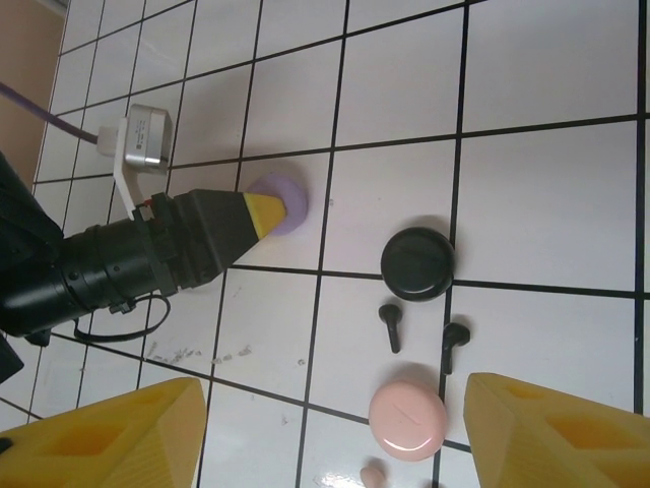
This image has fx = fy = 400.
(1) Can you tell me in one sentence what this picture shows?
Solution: A robot's camera looks down at a white tiled surface with small round cases in black, pink and purple, a pair of black earbuds, and another dark robot arm with a yellow-tipped gripper reaching for the purple case.
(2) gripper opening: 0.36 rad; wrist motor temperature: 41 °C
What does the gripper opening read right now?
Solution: The gripper opening reads 0.36 rad.
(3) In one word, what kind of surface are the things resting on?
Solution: Tile
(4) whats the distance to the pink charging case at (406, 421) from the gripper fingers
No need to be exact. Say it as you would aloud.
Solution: seventeen centimetres
